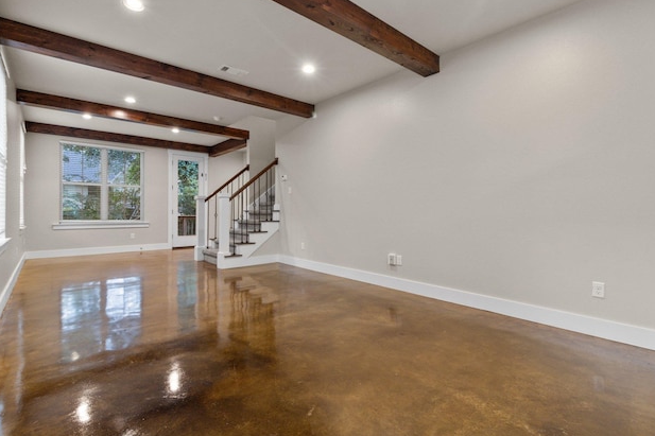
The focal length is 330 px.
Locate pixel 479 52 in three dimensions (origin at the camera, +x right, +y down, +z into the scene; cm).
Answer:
(160, -174, 342)

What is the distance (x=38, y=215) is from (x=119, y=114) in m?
3.19

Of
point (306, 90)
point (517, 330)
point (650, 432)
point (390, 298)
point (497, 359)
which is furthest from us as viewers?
point (306, 90)

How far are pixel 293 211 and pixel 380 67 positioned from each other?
9.49 ft

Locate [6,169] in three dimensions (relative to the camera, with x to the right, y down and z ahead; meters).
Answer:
(-3.64, -0.55, 3.70)

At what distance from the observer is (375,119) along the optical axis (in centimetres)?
451

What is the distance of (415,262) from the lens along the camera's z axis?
4082 mm

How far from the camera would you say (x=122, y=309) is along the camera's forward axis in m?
3.38

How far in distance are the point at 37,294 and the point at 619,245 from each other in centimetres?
597

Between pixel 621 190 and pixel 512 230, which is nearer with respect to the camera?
pixel 621 190

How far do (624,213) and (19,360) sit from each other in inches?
180

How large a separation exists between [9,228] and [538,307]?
573cm

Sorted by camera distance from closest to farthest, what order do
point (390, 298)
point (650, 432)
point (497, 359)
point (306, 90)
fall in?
point (650, 432)
point (497, 359)
point (390, 298)
point (306, 90)

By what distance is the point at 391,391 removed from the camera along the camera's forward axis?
188 cm

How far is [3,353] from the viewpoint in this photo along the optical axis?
2.34 meters

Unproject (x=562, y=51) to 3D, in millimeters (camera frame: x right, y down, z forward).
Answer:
(2061, -1465, 2864)

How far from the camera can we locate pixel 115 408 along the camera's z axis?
170cm

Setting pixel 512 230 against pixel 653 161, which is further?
pixel 512 230

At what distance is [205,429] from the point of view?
61.0 inches

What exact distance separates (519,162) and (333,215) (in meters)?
2.75

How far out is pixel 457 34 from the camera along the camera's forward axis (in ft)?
10.8

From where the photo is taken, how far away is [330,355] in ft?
7.70
